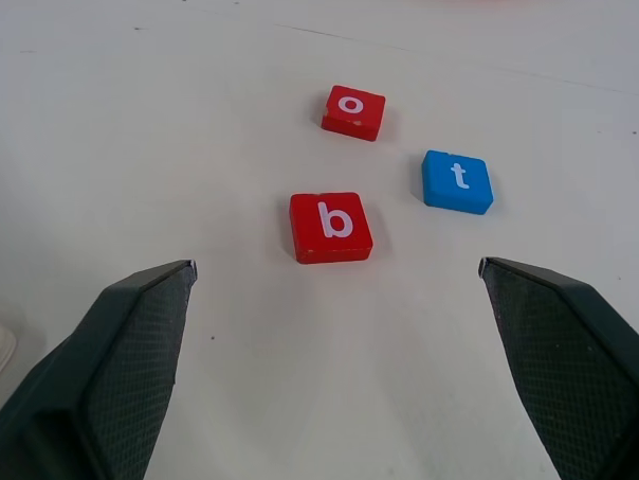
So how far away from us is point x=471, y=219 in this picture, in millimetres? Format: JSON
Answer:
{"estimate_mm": 190}
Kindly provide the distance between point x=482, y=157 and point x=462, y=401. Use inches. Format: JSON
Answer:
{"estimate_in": 5.1}
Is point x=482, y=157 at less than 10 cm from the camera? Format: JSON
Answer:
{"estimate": false}
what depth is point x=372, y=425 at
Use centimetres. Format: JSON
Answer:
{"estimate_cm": 13.0}
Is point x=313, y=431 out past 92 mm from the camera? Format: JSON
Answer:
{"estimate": true}
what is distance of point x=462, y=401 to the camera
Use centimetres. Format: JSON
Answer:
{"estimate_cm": 13.5}
